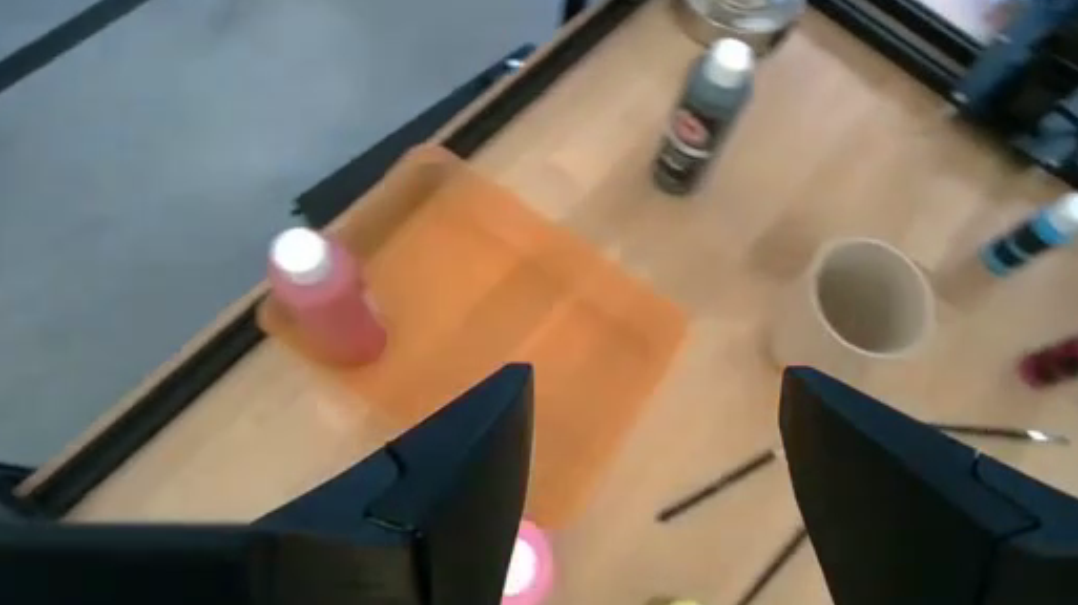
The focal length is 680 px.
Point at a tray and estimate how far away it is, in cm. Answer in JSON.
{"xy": [499, 290], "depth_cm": 55.7}
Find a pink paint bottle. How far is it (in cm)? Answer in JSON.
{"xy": [318, 286], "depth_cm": 39.2}
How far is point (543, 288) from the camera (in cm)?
56.3
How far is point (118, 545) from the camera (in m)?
0.035
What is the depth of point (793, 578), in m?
0.500
